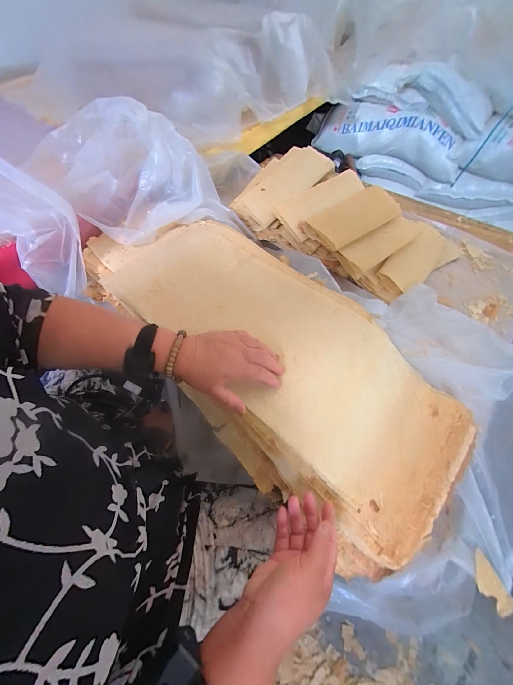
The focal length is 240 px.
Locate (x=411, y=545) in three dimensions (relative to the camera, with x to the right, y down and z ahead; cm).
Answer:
(21.2, 27.7, 32.8)

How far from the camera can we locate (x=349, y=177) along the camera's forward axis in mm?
643

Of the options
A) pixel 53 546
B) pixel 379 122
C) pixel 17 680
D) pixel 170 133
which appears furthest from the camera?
pixel 379 122

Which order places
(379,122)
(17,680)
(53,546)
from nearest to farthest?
(17,680) < (53,546) < (379,122)

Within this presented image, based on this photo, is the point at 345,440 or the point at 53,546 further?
the point at 345,440

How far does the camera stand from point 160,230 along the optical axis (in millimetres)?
646

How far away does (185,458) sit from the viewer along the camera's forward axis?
1.848 feet

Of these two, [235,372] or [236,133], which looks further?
[236,133]

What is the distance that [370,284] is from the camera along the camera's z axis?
23.33 inches

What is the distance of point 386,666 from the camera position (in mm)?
638

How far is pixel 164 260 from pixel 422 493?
0.644m

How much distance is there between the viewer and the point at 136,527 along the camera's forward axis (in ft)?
0.806

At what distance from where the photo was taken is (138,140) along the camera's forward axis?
0.597 m

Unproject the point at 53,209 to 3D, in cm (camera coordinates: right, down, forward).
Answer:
(-43.0, -28.2, 50.9)

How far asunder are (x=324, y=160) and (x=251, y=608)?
87.5cm

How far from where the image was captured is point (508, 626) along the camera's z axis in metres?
0.671

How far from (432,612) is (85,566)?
0.586 meters

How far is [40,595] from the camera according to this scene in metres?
0.144

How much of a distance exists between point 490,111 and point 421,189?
304mm

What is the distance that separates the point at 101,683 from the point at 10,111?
172.2 cm

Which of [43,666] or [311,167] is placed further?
[311,167]

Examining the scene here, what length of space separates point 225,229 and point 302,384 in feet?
1.386

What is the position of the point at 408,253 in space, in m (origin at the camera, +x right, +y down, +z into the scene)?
(0.380, -0.222, 0.602)
